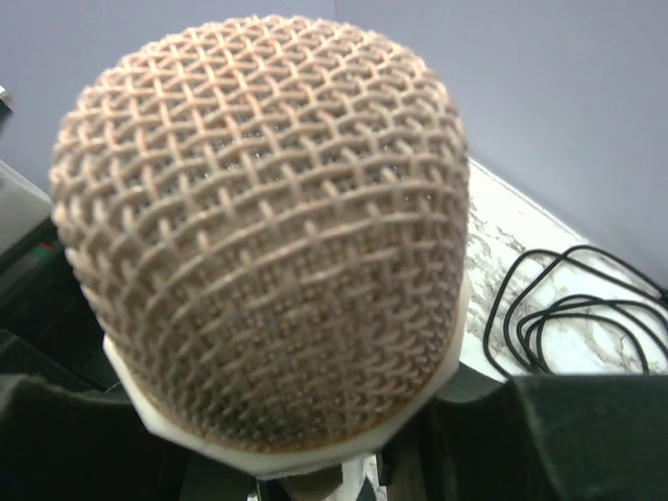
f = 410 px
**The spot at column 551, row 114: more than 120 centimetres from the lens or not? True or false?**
false

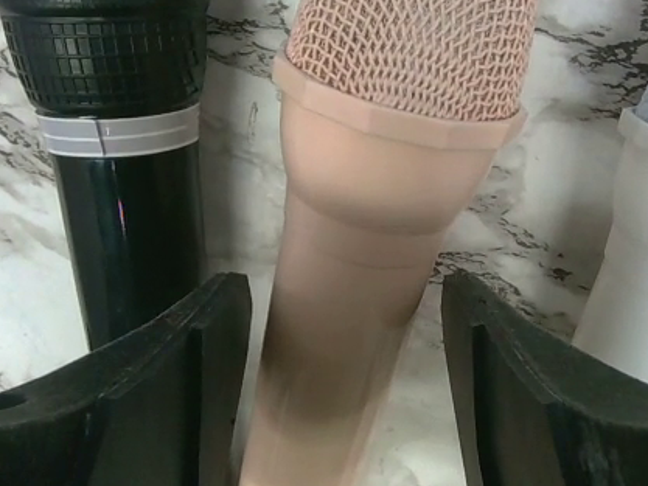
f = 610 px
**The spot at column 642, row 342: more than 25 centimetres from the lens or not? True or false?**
false

